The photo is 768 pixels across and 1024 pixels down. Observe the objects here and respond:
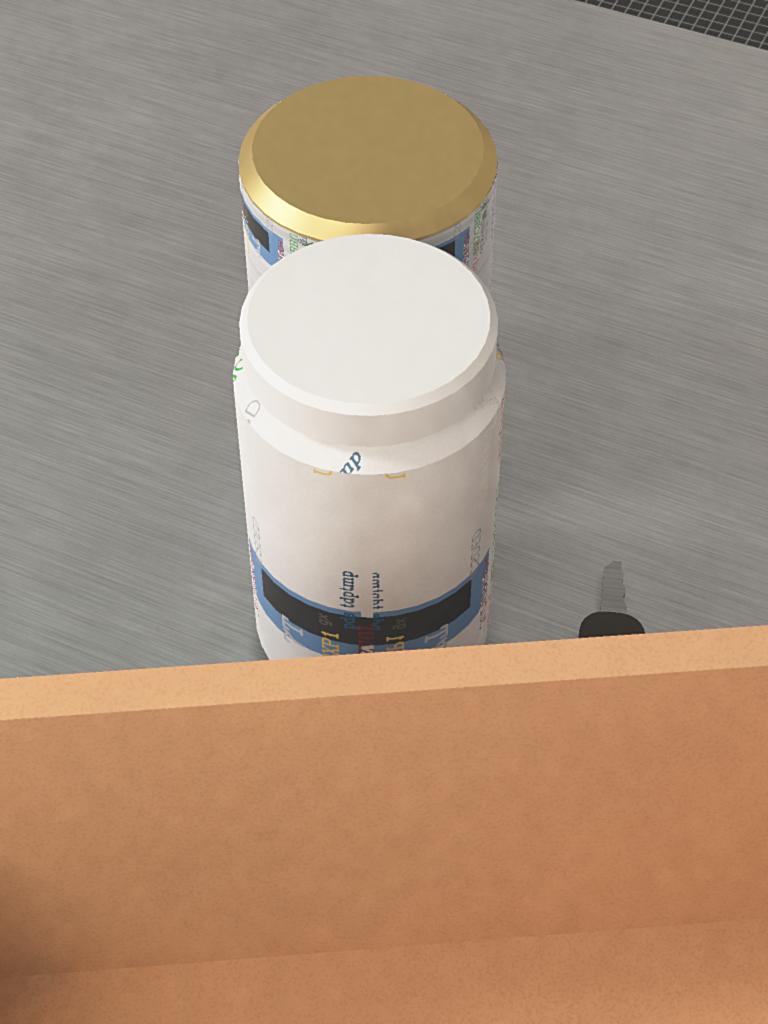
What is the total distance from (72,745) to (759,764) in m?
0.157

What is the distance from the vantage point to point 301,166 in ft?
1.706

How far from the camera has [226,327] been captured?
0.636 m

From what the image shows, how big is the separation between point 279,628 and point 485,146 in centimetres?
14.9

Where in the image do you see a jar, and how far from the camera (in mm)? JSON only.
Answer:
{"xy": [370, 448], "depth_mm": 449}

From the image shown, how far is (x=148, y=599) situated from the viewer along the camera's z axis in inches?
22.05

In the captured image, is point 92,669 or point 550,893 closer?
point 550,893

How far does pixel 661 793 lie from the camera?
43.4cm

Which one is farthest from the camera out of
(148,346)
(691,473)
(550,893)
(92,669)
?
(148,346)

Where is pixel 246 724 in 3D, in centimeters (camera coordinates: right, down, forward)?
(-3.0, 4.6, 39.8)

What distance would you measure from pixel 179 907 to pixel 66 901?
0.091 ft

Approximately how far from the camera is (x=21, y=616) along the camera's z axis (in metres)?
0.556

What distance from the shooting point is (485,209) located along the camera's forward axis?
0.522 meters

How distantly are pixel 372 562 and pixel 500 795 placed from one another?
0.077 m

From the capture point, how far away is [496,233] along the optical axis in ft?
2.186

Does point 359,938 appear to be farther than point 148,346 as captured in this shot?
No

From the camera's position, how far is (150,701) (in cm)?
39.2

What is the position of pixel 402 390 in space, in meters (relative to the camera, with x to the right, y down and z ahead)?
(0.004, -0.029, 0.440)
